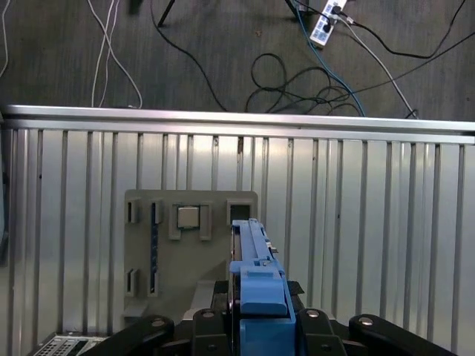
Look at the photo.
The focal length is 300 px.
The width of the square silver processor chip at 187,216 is 0.031 meters.
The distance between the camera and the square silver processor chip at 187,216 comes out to 0.450 meters.
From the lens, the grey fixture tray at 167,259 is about 0.459 meters away.
